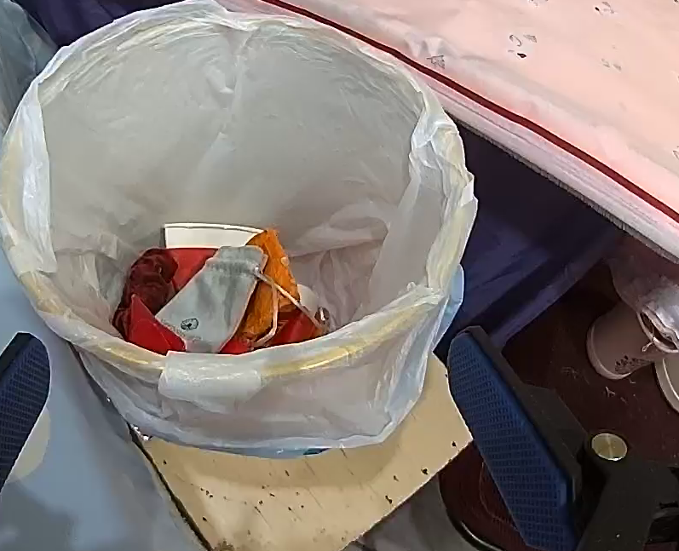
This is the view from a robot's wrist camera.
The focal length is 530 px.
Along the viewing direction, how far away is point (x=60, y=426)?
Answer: 18.8 cm
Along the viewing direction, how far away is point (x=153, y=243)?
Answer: 42.4 cm
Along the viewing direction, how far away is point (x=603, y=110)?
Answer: 28.7 cm
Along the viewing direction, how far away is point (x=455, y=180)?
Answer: 26.4 cm
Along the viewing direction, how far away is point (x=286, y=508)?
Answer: 40.5 cm
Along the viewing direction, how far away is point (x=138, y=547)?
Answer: 17.9 cm
